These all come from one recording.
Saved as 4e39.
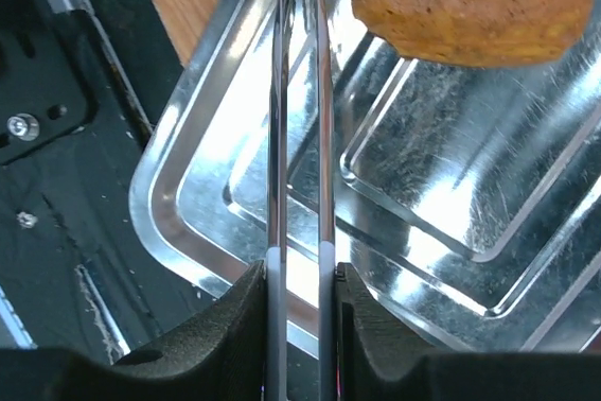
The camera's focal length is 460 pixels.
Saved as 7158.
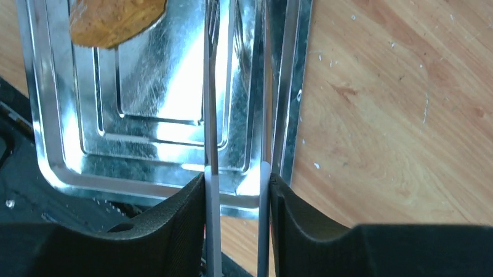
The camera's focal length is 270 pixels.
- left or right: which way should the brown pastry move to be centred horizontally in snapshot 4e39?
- Left.
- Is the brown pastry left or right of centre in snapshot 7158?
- Left.
